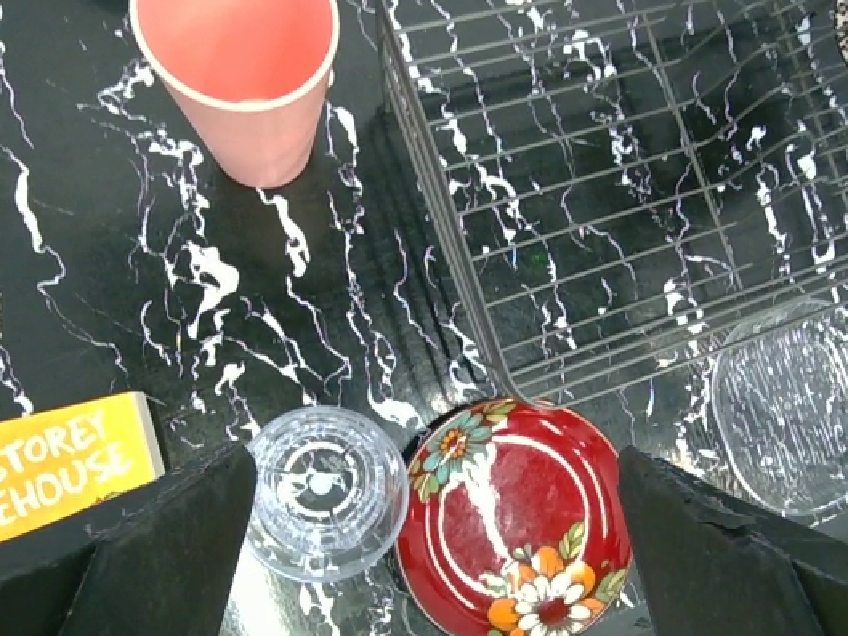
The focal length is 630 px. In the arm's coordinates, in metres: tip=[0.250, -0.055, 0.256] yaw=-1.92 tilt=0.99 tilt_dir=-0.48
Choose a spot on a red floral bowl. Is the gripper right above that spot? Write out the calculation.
Red floral bowl: at (516, 521)
Where the gripper would land: (368, 446)
Error right in the image ≈ 0.098 m
Error up in the image ≈ -0.046 m
Image right, in the arm's axes = (cos(yaw), sin(yaw)) = (cos(-1.92), sin(-1.92)) = (-0.342, -0.940)
Image up, in the arm's axes = (-sin(yaw), cos(yaw)) = (0.940, -0.342)
Move = error right · image right + error up · image up = 0.098 · (-0.342, -0.940) + (-0.046) · (0.940, -0.342) = (-0.077, -0.076) m
Goal = tip + move = (0.250, -0.055) + (-0.077, -0.076) = (0.173, -0.131) m
Length of the move = √((-0.077)² + (-0.076)²) = 0.108 m
Lined up (within 0.02 m)? 0.108 ≥ 0.02, so no
